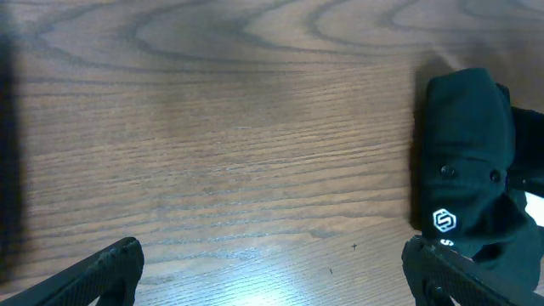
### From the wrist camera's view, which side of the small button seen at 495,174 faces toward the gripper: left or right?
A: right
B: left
B

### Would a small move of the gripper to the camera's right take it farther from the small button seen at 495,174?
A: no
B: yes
A

